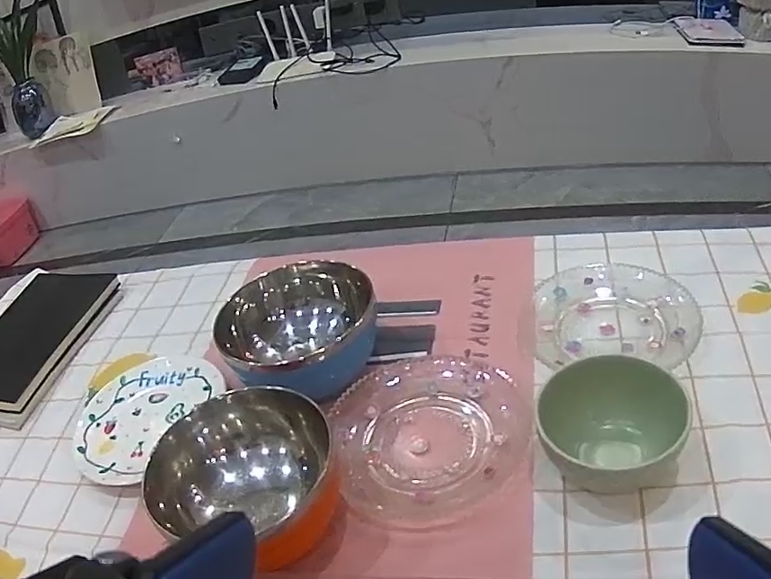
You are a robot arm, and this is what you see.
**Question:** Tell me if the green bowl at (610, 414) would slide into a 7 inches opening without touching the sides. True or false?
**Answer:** True

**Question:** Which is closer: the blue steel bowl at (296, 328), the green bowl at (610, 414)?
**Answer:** The green bowl

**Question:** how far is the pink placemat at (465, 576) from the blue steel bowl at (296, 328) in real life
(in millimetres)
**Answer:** Roughly 248 millimetres

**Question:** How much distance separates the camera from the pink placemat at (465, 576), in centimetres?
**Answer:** Roughly 39.7 centimetres

